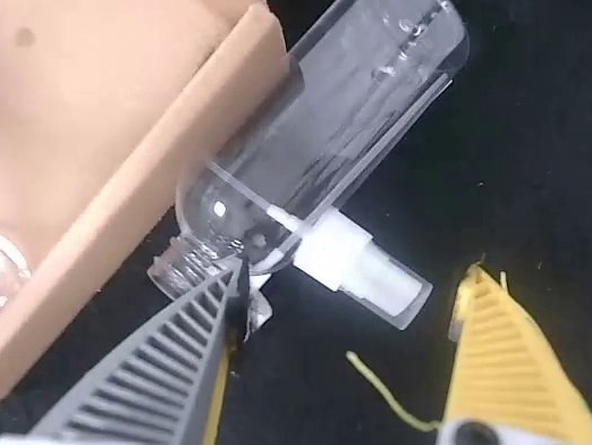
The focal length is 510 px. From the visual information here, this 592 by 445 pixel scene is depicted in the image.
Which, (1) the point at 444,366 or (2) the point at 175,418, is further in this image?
(1) the point at 444,366

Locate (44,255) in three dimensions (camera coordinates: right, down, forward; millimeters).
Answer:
(-98, 13, 206)

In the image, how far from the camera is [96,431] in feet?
0.268

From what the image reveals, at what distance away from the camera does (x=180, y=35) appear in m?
0.204

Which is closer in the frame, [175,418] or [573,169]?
[175,418]

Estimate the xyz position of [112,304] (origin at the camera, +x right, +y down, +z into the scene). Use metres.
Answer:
(-0.071, 0.032, 0.204)

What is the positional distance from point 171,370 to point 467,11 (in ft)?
0.561

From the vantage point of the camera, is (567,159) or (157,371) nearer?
(157,371)

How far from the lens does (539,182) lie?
0.190 metres

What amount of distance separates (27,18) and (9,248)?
93 millimetres

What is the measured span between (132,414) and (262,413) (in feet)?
0.392

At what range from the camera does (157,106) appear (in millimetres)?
204

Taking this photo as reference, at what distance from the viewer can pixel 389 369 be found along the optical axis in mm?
194

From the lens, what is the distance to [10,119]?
210mm

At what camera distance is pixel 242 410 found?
198mm

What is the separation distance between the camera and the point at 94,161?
20.6 cm
